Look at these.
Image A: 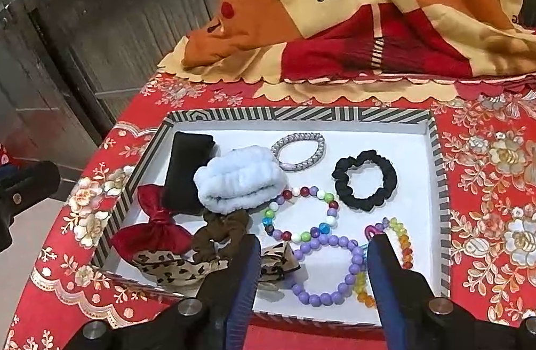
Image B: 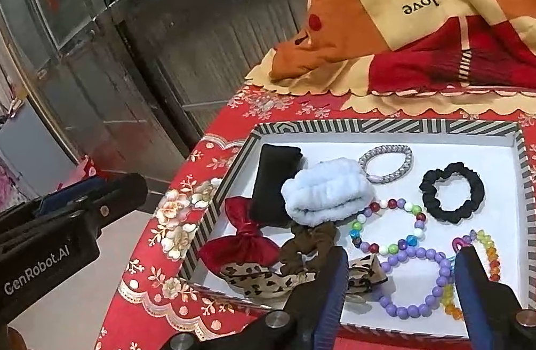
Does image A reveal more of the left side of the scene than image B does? no
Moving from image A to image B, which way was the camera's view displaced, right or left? left
